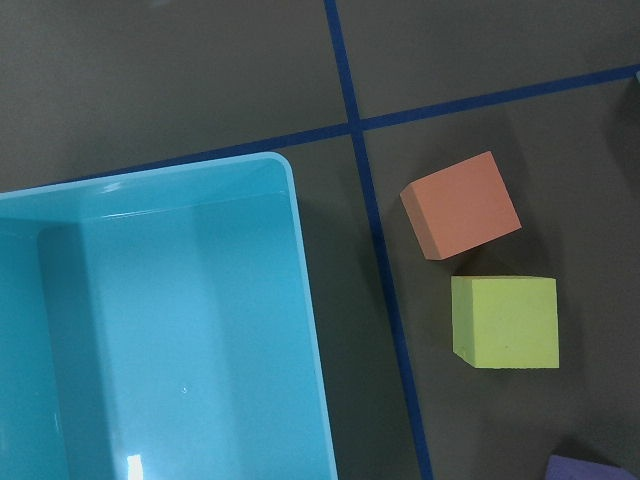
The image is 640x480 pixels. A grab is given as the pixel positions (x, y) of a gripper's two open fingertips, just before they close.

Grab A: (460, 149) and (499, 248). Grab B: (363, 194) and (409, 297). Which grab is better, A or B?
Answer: A

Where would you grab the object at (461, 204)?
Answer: [[432, 165], [455, 262]]

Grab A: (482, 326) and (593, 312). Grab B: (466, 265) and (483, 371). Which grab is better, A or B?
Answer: B

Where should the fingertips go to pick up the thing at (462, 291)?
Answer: [[489, 372], [504, 264]]

